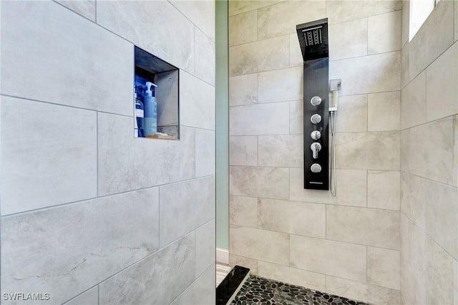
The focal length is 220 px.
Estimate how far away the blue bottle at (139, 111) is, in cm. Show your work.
Edge pixels: (138, 88), (139, 137)
Actual size ≈ 18.9 cm
Size in pixels = √((139 - 138)² + (137 - 88)²) = 49 px
Depth = focal length × actual size / size in pixels = 220 × 18.9 / 49 = 84.9 cm
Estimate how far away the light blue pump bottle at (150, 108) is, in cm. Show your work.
Edge pixels: (150, 81), (150, 135)
Actual size ≈ 21.9 cm
Size in pixels = 135 - 81 = 54 px
Depth = focal length × actual size / size in pixels = 220 × 21.9 / 54 = 89.2 cm
